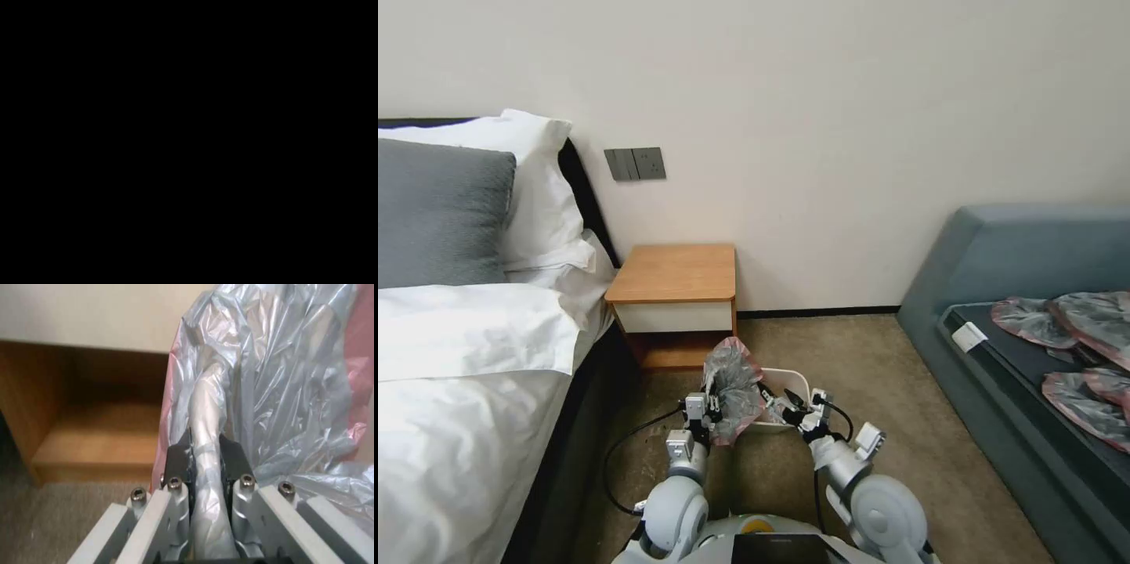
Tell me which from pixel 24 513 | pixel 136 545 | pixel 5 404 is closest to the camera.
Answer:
pixel 136 545

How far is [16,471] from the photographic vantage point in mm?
458

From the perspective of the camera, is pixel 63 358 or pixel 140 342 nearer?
pixel 140 342

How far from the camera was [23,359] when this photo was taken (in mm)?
374

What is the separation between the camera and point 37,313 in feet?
0.926

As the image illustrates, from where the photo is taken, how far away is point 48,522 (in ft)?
1.296

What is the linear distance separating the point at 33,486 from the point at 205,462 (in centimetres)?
50.3

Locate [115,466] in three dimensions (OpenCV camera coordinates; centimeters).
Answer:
(-17.0, 7.1, 44.5)

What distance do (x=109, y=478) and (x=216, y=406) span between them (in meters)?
0.407

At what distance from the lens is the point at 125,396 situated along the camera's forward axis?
1.947ft

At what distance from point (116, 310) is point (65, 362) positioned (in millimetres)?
340

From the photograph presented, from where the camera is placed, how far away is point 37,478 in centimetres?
42.7

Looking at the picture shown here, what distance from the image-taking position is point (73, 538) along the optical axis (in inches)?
15.10

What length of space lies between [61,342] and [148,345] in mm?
141

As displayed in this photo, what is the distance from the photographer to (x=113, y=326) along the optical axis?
302 mm

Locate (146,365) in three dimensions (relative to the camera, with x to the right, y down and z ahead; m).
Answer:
(-0.136, -0.153, 0.628)

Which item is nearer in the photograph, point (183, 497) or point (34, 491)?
point (183, 497)

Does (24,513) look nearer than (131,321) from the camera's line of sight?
No

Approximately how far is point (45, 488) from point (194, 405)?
473 millimetres

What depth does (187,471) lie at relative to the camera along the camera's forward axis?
108mm

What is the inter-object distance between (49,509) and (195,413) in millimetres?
445

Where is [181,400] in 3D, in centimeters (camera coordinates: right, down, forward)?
(-0.4, -1.5, 15.4)

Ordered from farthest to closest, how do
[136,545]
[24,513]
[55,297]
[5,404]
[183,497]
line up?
1. [24,513]
2. [5,404]
3. [55,297]
4. [183,497]
5. [136,545]
